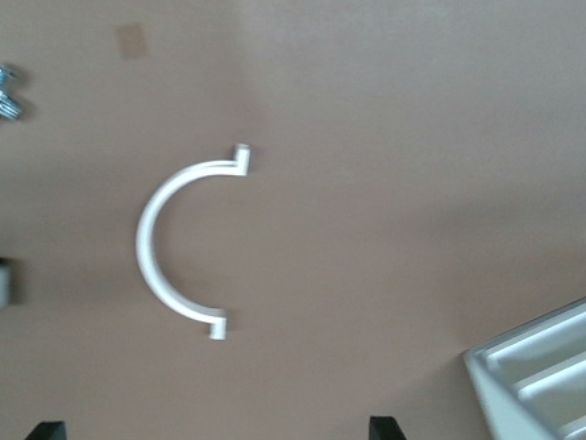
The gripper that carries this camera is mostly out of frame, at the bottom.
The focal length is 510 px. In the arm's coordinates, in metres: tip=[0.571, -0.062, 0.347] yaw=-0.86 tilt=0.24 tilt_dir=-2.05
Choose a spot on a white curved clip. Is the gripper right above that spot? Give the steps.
White curved clip: pixel (171, 297)
Spot straight below the gripper: (209, 191)
Error right in the image: about -0.042 m
Error up in the image: about -0.101 m
Image right, in the arm's axes = (cos(yaw), sin(yaw)) = (cos(-0.86), sin(-0.86)) = (0.652, -0.758)
Image up, in the arm's axes = (-sin(yaw), cos(yaw)) = (0.758, 0.652)
Move = error right * image right + error up * image up = -0.042 * (0.652, -0.758) + (-0.101) * (0.758, 0.652) = (-0.104, -0.034) m
Target = tip + move = (0.571, -0.062) + (-0.104, -0.034) = (0.467, -0.096) m
Distance to move = sqrt((-0.104)^2 + (-0.034)^2) = 0.109 m
Lined up (within 0.02 m)? 0.109 >= 0.02, so no
